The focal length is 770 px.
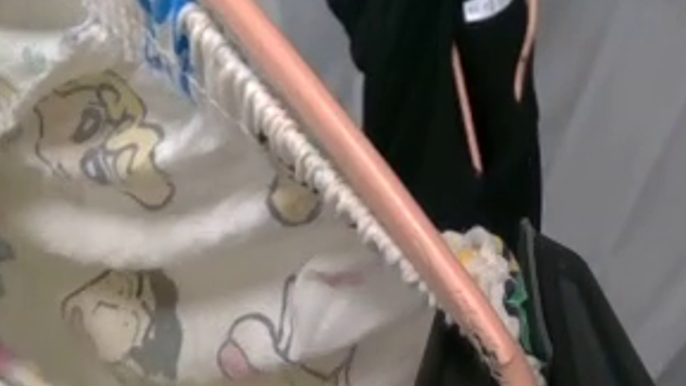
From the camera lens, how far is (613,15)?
1088 millimetres

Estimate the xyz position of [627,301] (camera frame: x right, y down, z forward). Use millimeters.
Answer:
(509, 190, 1315)

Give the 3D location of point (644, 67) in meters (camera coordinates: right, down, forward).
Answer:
(0.437, -0.183, 1.094)

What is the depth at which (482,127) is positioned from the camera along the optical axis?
449mm

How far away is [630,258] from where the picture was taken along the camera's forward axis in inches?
50.16

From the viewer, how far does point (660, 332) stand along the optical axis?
4.246 feet

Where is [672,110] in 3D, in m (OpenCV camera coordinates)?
(0.484, -0.123, 1.095)

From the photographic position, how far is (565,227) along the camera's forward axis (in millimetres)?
1329

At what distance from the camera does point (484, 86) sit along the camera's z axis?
440 millimetres

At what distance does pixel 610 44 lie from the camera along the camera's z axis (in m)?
1.112

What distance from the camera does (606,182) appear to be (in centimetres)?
123.5

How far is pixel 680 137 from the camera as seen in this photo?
110.7cm
